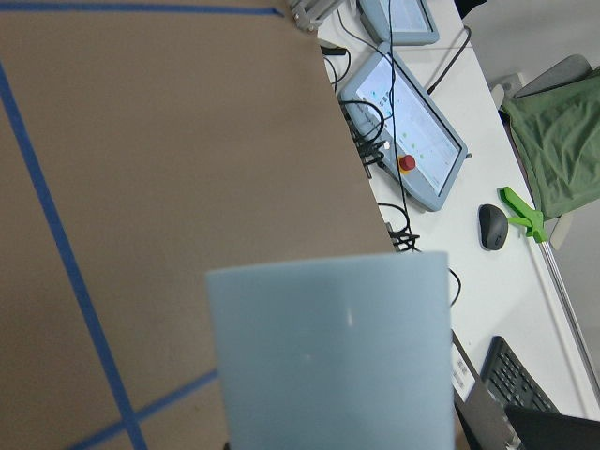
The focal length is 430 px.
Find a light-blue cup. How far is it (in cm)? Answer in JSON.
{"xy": [334, 346], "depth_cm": 10.0}
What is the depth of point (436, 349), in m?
0.112
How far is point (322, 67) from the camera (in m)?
0.618
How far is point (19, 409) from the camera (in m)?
0.329
